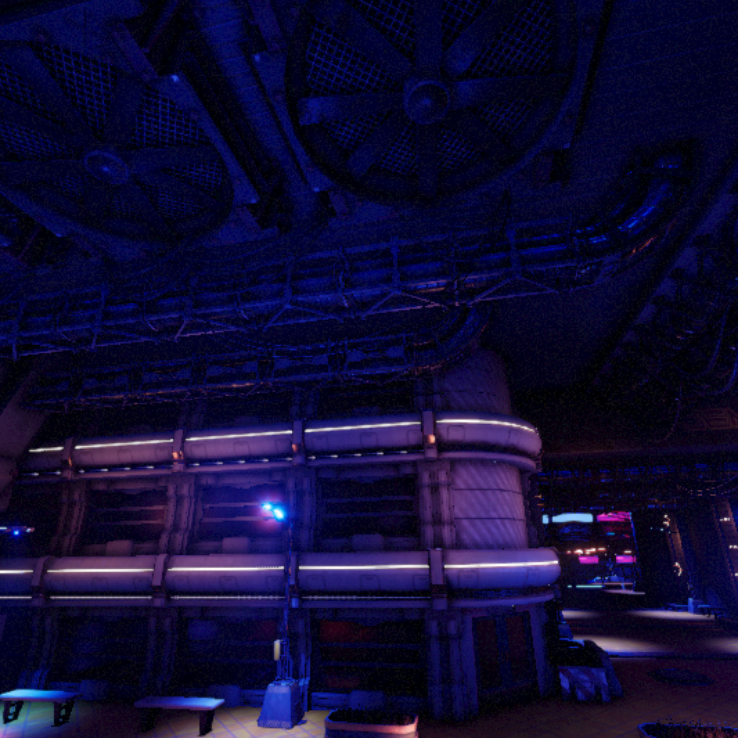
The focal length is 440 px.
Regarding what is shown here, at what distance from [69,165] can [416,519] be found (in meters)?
13.7

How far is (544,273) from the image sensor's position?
9365 mm

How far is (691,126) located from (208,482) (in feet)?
59.5

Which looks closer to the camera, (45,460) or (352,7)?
(352,7)

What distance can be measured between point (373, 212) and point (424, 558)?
10.5m

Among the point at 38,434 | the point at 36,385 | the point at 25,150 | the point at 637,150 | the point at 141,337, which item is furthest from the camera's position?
the point at 38,434

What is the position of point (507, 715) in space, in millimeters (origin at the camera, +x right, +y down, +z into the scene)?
(4199, 10490, 12951)

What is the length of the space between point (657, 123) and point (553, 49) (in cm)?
346

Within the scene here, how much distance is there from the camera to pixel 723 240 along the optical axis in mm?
11295

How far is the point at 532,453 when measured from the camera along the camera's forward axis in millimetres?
17226

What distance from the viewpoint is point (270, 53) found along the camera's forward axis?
6.65 metres

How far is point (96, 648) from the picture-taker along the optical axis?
53.7 feet

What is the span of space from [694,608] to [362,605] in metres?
31.4

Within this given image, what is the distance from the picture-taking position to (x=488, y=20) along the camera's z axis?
6.55m

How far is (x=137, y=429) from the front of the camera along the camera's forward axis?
62.8 feet

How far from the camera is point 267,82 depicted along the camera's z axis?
7042 mm

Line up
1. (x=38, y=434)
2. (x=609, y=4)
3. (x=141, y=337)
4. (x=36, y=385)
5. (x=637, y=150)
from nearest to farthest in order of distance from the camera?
(x=609, y=4) < (x=637, y=150) < (x=141, y=337) < (x=36, y=385) < (x=38, y=434)

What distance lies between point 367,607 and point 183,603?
6.59 m

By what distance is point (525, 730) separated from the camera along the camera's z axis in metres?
11.8

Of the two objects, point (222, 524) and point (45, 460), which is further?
point (45, 460)

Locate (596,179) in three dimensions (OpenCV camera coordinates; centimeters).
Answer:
(529, -439, 1035)

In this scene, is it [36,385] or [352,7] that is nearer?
[352,7]

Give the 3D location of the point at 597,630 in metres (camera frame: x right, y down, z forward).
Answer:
(13.87, 15.90, 26.01)
